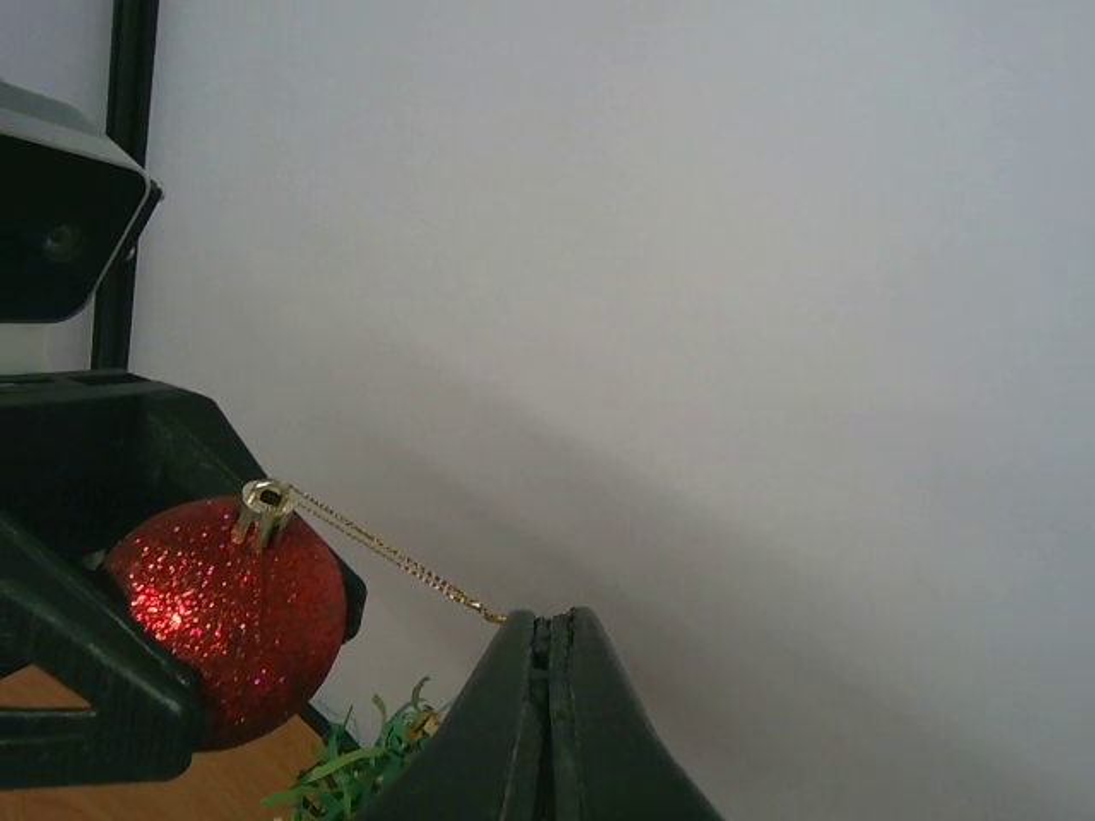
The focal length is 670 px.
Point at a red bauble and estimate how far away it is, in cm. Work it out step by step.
Location: (252, 616)
Endpoints: (188, 504), (299, 709)
Span in pixels = √((299 − 188)² + (709 − 504)²) = 233 px
Real span ≈ 4.5 cm
Distance from the camera = focal length × real span ÷ span in pixels = 670 × 4.5 ÷ 233 = 12.9 cm
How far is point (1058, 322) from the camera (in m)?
0.331
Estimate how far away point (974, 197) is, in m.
0.340
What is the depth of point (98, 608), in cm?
11.2
